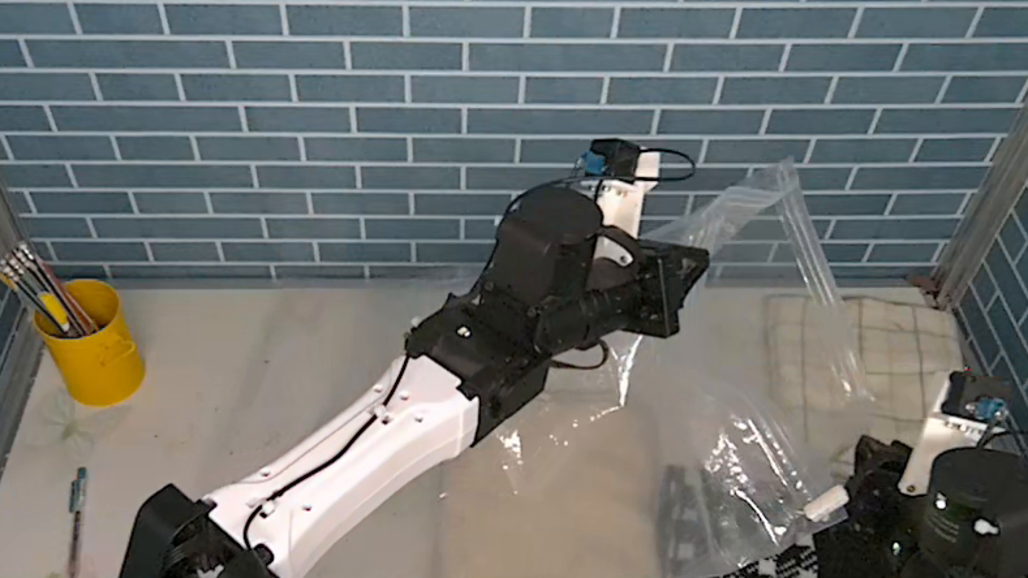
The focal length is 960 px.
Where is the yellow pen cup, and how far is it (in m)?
(102, 367), 1.058 m
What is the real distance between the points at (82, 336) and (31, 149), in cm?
24.1
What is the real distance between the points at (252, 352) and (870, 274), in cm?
80.7
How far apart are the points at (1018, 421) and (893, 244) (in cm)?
26.3
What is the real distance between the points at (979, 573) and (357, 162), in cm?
80.0
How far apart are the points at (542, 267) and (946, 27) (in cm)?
65.6
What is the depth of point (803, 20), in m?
0.989
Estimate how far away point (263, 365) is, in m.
1.140
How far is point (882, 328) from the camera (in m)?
1.129
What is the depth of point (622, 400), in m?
0.836
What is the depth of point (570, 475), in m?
0.868
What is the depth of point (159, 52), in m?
1.009
